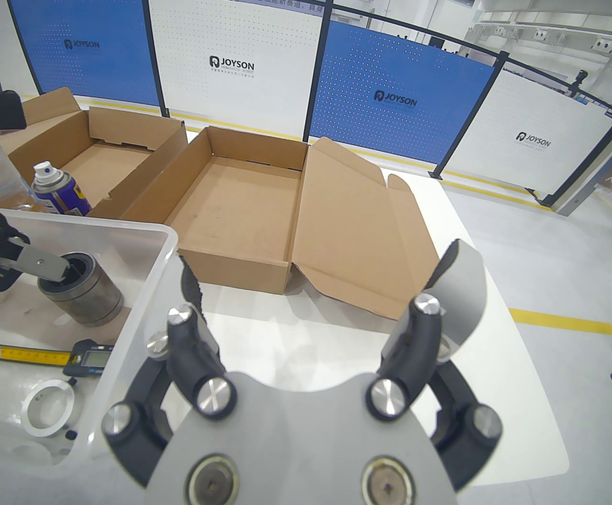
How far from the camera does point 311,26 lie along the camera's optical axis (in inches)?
67.64

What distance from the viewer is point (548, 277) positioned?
5.178ft

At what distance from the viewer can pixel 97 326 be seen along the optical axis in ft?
0.79

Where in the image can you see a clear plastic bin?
(157, 249)

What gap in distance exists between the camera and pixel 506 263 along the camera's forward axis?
1.61 metres

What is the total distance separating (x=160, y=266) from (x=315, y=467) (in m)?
0.20

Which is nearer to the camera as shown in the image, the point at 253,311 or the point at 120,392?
the point at 120,392

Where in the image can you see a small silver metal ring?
[47,407]

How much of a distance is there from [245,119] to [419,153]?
181.7 centimetres

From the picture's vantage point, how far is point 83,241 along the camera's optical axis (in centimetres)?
23.7

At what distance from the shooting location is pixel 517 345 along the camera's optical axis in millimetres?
313

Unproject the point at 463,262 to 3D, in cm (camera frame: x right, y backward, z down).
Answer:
(6.2, -8.8, 0.8)

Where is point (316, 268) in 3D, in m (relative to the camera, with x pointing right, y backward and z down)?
(0.015, -0.273, 0.030)

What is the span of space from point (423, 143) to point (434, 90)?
1.574 ft

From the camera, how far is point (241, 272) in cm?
27.7

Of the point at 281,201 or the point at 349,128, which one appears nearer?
the point at 281,201

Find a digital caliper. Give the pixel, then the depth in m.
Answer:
[87,359], 0.208 m

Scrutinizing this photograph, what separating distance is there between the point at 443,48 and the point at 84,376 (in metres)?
2.75

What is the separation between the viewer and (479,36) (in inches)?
82.29
